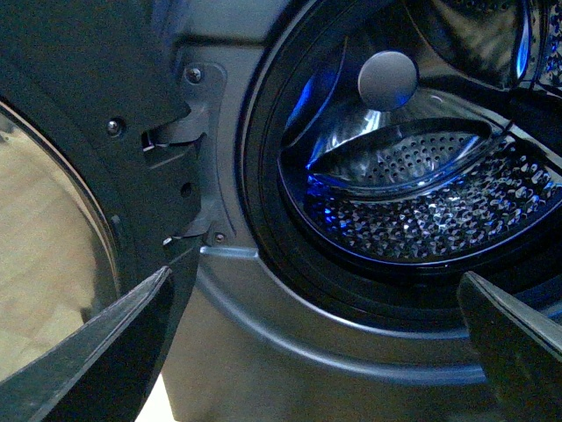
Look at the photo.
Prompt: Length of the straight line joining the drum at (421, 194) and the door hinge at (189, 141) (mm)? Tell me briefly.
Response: They're about 611 mm apart.

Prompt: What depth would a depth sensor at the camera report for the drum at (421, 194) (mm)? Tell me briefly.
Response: The drum at (421, 194) sits about 734 mm away.

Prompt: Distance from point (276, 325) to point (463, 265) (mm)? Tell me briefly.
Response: I'd say 231 mm.

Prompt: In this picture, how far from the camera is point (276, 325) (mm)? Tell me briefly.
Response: About 370 mm from the camera.

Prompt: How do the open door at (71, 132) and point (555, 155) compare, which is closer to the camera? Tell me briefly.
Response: the open door at (71, 132)

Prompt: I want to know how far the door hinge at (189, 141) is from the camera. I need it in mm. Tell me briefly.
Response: Estimated at 240 mm.

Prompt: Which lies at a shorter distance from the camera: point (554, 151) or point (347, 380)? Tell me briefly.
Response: Point (347, 380) is nearer.

